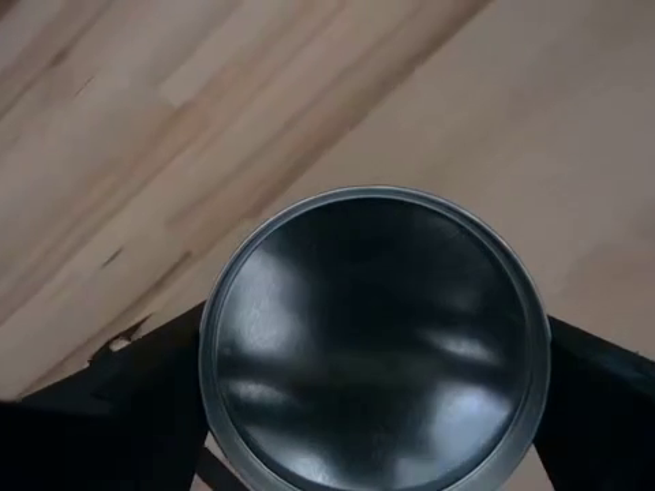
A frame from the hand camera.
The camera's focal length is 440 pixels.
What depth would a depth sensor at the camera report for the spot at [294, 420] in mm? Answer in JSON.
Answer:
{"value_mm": 85}
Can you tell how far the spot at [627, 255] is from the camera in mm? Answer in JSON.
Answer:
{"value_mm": 203}
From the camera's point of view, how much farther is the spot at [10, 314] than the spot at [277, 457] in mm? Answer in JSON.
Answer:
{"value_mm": 271}
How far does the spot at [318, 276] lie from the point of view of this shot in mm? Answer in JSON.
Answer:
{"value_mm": 89}
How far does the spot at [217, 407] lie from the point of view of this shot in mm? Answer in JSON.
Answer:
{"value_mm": 85}
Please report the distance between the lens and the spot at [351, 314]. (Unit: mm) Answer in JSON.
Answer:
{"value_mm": 88}
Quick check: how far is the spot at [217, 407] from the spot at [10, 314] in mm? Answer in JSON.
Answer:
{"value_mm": 359}
